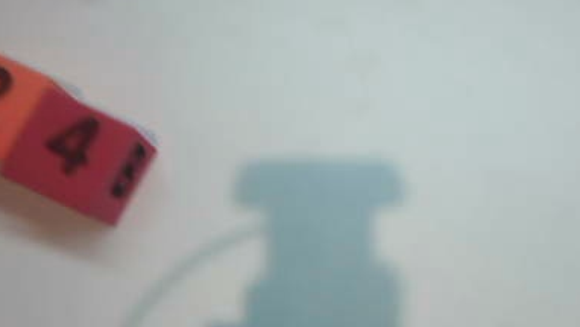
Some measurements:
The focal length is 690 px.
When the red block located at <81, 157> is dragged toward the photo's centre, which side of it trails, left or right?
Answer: left
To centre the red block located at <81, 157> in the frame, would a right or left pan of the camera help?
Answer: left
